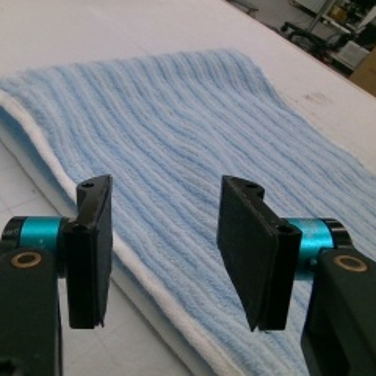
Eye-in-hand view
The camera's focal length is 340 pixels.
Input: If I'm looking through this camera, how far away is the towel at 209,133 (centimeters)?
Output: around 26.6 centimeters
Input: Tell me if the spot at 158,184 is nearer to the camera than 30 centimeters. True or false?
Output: true
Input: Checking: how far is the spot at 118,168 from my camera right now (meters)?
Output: around 0.195 meters
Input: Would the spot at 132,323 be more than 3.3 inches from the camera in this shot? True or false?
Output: true
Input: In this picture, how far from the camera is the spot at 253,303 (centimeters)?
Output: around 8.4 centimeters
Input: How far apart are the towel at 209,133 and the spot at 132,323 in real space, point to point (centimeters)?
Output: around 16.6 centimeters
